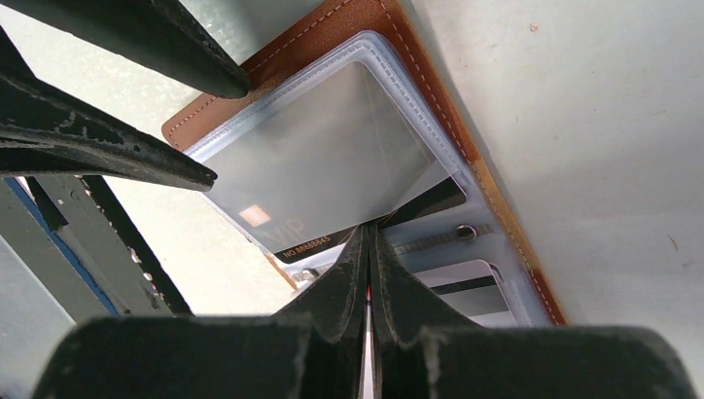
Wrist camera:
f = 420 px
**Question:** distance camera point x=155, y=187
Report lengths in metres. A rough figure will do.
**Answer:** About 0.19 meters from the camera.

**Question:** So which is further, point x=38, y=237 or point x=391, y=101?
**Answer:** Point x=38, y=237 is the farther one.

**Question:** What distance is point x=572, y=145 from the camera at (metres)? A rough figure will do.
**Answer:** About 0.11 meters.

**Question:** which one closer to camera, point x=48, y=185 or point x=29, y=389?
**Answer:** Point x=48, y=185 sits closer.

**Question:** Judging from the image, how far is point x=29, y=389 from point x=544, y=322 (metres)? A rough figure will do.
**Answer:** Around 0.60 meters, point to point.

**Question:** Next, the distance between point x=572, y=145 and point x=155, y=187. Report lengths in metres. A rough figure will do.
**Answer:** Roughly 0.17 meters.

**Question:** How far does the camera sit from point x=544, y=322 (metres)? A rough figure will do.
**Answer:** Close to 0.13 meters.

